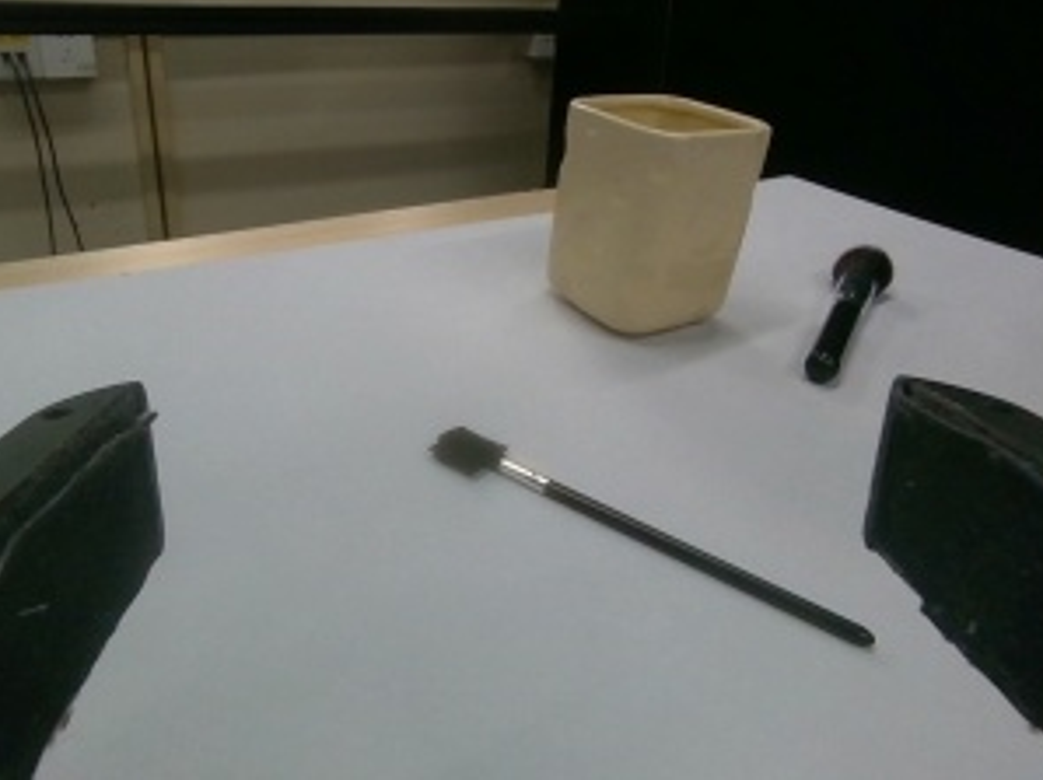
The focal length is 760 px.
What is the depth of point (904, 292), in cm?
48.2
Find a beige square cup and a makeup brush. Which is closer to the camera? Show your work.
Beige square cup: at (663, 166), depth ~ 34.9 cm
Makeup brush: at (467, 452), depth ~ 30.3 cm
Compare the depths: 30.3 < 34.9
Answer: makeup brush
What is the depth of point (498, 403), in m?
0.337
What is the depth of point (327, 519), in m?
0.265
